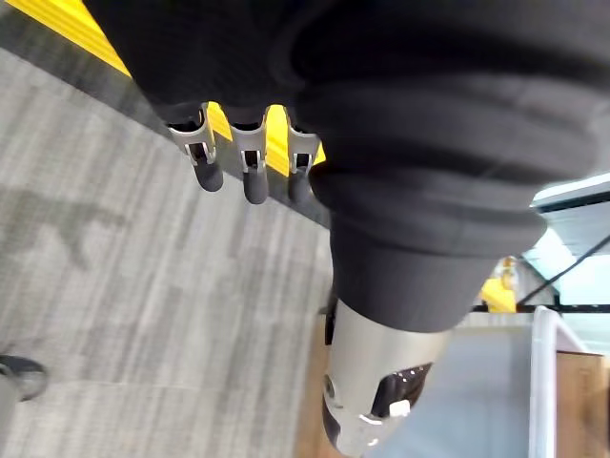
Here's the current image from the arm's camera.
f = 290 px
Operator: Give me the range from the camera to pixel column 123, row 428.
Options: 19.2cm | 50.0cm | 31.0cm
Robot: 50.0cm
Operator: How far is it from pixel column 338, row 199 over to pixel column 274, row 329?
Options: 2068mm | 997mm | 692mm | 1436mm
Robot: 692mm
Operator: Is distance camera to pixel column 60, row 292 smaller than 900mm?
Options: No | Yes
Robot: Yes
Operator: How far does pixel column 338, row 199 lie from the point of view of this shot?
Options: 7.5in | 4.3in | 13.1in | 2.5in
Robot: 2.5in
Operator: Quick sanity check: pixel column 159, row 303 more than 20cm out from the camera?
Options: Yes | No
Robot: Yes
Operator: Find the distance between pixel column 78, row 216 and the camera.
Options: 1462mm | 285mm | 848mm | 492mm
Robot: 492mm
